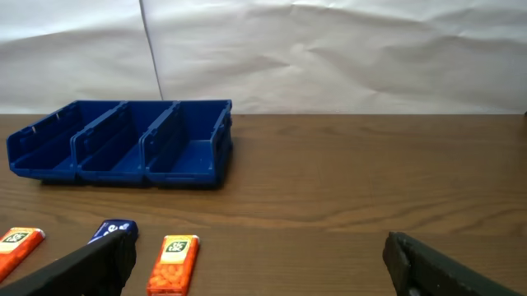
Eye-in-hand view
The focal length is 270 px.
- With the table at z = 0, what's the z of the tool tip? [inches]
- 6.6 inches.
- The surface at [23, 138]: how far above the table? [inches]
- 2.7 inches.
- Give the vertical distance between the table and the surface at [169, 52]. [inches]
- 5.5 inches.
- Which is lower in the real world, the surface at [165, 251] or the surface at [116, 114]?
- The surface at [165, 251].
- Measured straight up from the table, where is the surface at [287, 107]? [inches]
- 0.8 inches.
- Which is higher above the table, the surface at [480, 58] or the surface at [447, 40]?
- The surface at [447, 40].
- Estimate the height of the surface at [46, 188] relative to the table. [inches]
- 0.0 inches.
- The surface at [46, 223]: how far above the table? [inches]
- 0.0 inches.
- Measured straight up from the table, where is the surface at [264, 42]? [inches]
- 6.2 inches.
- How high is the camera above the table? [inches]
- 9.7 inches.
